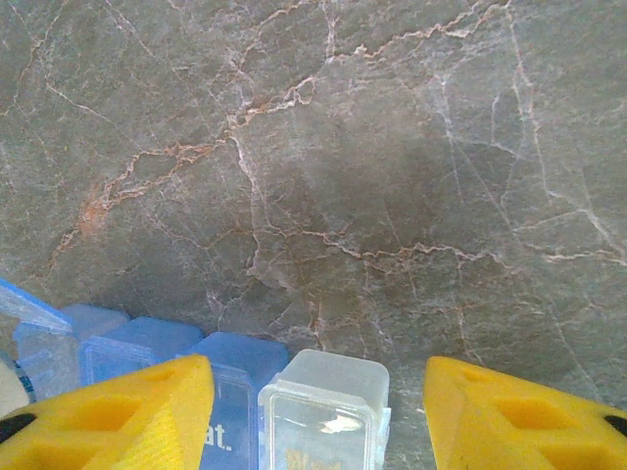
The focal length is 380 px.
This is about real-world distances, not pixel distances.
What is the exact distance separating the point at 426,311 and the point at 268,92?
0.228 feet

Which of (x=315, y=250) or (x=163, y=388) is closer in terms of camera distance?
(x=163, y=388)

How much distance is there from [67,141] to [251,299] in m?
0.08

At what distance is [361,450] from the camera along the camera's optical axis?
88mm

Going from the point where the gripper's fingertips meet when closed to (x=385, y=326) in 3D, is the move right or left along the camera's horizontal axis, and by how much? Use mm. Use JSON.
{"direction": "right", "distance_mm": 17}

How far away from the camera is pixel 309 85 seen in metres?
0.10

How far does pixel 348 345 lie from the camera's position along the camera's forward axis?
105mm

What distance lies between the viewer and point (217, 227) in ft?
0.37

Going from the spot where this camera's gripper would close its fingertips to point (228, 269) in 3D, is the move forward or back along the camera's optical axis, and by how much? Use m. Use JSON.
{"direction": "forward", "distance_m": 0.020}

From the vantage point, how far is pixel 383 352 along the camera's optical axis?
0.335 ft

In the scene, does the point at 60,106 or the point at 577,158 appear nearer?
the point at 577,158

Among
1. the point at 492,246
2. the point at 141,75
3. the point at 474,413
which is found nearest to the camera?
the point at 474,413

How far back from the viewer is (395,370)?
0.10 meters

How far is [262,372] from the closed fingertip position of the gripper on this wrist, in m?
0.01

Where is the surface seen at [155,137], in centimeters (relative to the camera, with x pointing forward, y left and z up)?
(11.4, 4.9, 2.8)

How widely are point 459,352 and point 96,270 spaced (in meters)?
0.12

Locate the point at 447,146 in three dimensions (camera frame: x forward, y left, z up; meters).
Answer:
(0.088, -0.030, 0.020)

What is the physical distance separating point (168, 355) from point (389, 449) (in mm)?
66

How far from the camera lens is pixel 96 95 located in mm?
119

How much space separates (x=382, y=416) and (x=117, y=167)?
106 mm

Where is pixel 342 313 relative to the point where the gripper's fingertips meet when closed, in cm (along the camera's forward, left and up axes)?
(1.1, -0.6, 1.3)

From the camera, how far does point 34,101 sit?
5.03 inches

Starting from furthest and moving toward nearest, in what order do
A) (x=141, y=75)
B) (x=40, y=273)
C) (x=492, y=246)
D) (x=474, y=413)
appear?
(x=40, y=273) → (x=141, y=75) → (x=492, y=246) → (x=474, y=413)

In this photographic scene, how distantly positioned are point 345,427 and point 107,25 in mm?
129

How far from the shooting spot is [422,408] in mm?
101

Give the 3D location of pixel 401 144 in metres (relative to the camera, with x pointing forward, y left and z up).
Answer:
(0.091, -0.020, 0.021)

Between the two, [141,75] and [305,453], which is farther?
[141,75]
